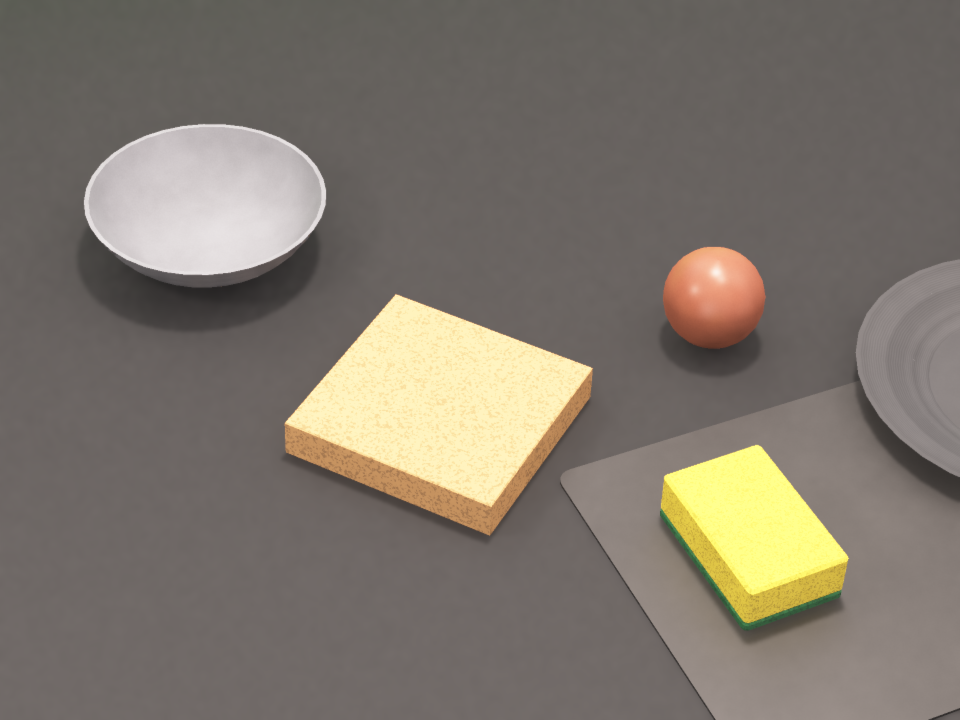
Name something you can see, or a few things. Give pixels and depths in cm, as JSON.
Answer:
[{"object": "ball", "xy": [714, 297], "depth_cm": 143.9}, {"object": "bowl", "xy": [205, 204], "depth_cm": 157.3}]

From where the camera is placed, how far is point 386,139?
1642 millimetres

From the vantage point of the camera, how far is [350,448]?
1.369 m

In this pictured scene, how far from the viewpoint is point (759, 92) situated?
1698 millimetres

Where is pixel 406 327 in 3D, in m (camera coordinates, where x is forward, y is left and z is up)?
(1.451, 0.048, 0.021)

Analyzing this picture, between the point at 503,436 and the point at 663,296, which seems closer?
the point at 503,436

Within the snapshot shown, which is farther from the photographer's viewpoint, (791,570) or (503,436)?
(503,436)

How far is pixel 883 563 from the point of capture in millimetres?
1346

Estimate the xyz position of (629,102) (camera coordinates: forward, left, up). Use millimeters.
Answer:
(1684, -112, 193)

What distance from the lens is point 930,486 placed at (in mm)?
1394

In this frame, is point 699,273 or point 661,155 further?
point 661,155

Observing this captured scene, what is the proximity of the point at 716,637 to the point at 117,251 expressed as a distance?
0.474m

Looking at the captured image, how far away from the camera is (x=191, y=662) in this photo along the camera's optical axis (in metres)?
1.277

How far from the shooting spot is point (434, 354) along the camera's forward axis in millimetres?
1433

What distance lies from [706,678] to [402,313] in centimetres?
33.3

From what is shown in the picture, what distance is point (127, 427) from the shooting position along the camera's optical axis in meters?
1.414

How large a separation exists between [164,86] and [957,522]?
26.93 inches

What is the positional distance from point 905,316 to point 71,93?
0.637m
